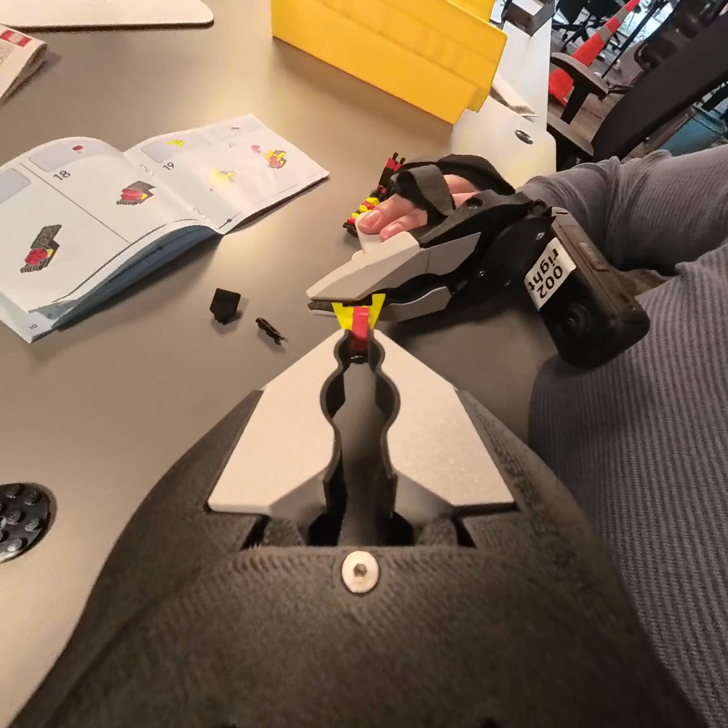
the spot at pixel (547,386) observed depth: 251 millimetres
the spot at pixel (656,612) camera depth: 130 millimetres
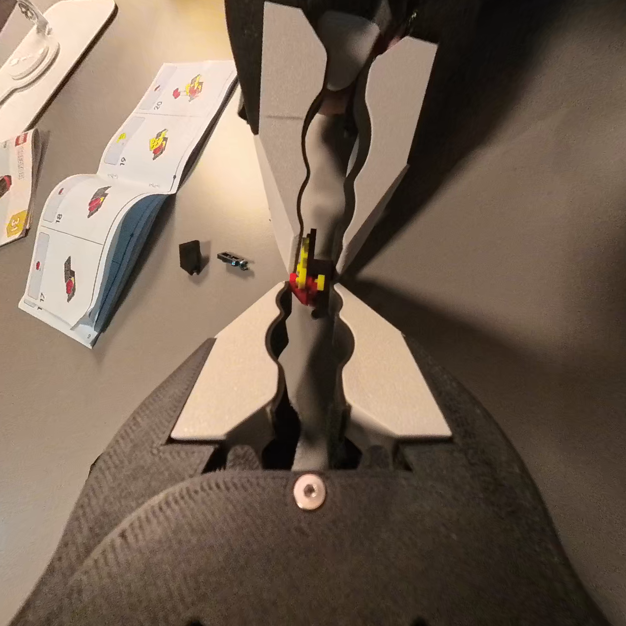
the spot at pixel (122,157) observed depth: 235 millimetres
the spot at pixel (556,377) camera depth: 116 millimetres
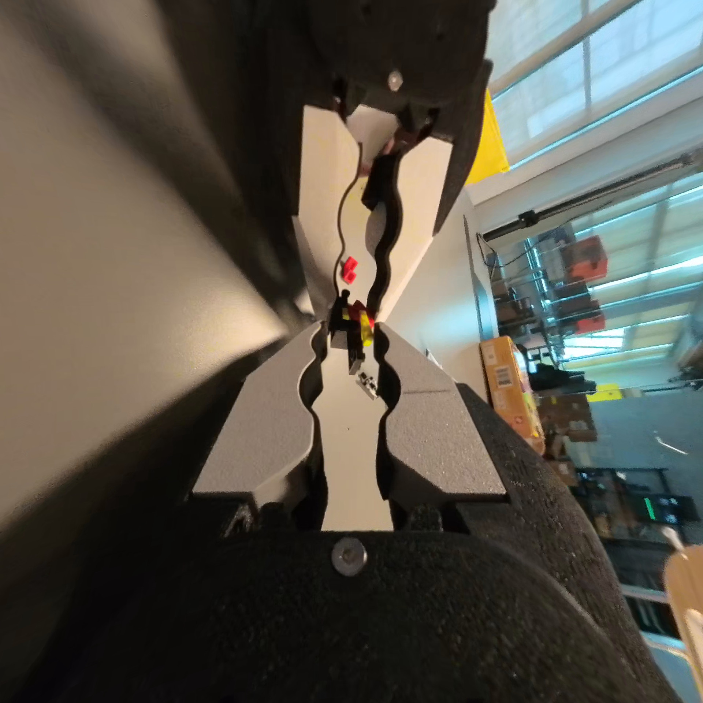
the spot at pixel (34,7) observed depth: 96 millimetres
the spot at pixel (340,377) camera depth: 182 millimetres
